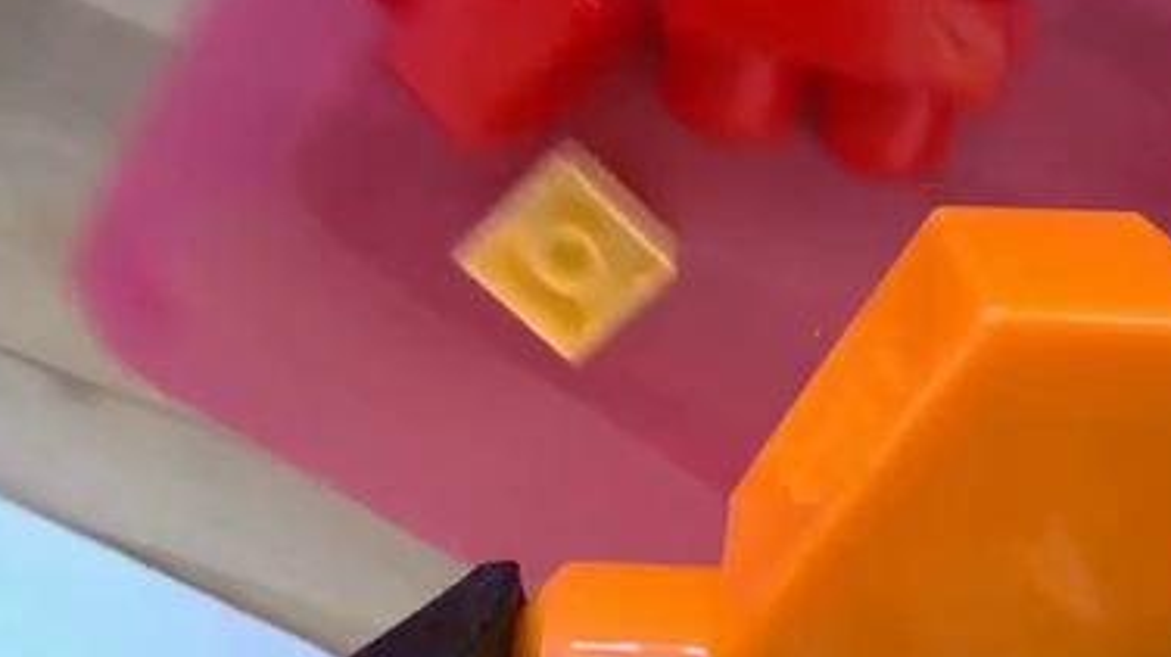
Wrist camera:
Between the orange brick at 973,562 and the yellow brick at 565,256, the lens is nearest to the orange brick.
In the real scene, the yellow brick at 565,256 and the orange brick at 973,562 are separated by 0.150 meters, point to point.
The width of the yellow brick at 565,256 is 0.034 meters.
